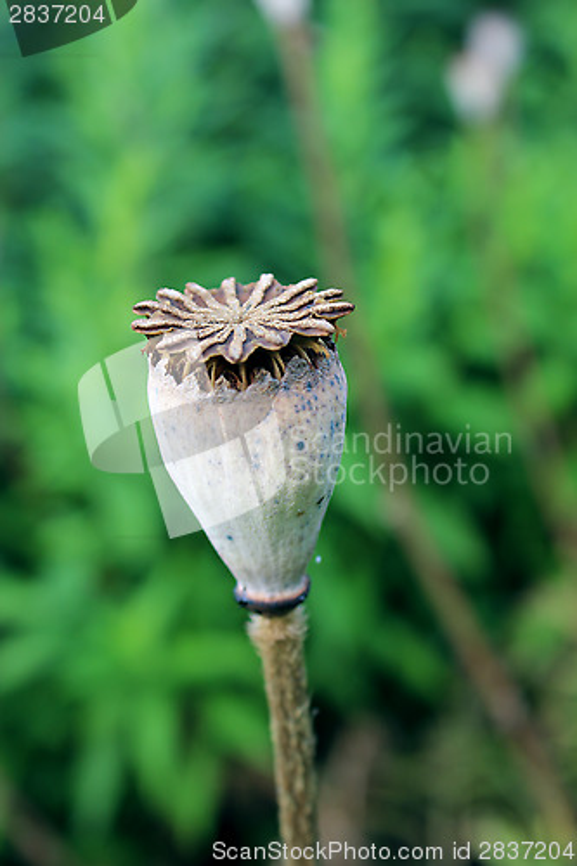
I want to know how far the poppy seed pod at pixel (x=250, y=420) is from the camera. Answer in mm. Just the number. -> 125
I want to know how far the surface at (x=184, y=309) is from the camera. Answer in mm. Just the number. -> 130
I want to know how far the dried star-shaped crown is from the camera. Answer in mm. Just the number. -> 125
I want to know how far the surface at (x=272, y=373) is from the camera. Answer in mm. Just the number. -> 124
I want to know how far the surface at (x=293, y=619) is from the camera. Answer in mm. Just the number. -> 140
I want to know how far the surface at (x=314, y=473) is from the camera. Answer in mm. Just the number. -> 130
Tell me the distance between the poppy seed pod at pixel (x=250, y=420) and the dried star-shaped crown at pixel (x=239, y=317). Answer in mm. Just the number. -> 10
